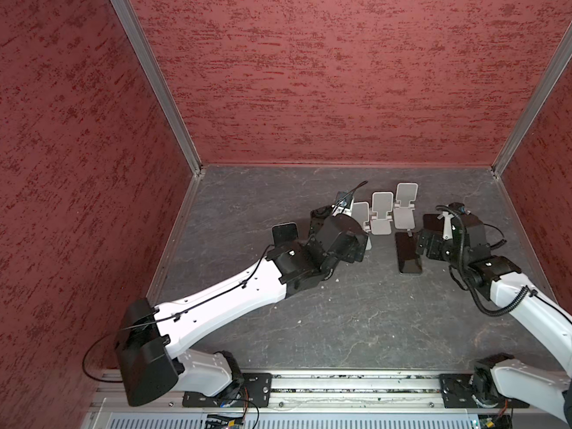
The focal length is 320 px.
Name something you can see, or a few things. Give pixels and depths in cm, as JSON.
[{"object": "white slotted cable duct", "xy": [161, 425], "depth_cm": 71.6}]
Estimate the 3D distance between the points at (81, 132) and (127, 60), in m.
0.279
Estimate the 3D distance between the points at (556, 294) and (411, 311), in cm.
46.6
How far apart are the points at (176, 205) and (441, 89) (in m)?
0.996
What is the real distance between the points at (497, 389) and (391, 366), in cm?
24.7
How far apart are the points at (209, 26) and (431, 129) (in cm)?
76.6
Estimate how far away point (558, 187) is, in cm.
94.4
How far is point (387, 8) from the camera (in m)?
0.815
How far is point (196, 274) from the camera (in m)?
0.949
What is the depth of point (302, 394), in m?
0.764
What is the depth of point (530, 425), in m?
0.728
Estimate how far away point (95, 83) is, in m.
0.738
